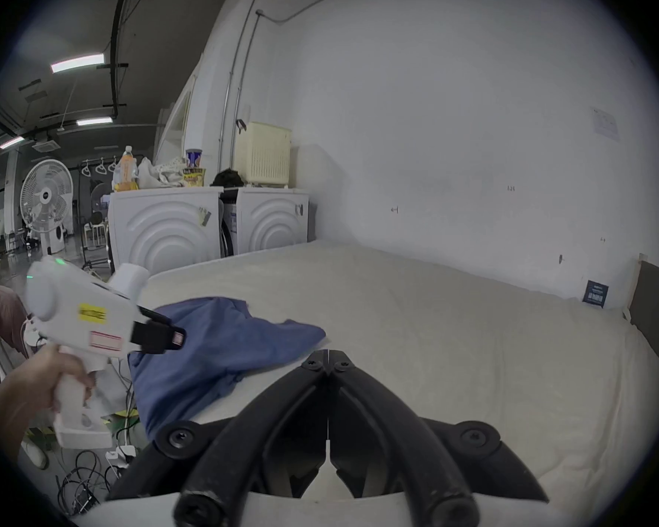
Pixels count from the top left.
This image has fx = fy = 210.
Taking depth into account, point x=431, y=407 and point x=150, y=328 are 0.399 m apart.
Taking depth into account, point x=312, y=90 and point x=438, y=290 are 1.776 m apart.
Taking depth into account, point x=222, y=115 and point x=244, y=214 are 1.320 m apart.
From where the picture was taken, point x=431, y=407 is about 0.242 m away.
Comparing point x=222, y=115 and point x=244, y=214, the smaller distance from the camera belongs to point x=244, y=214.
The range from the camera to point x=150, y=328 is 0.194 m.
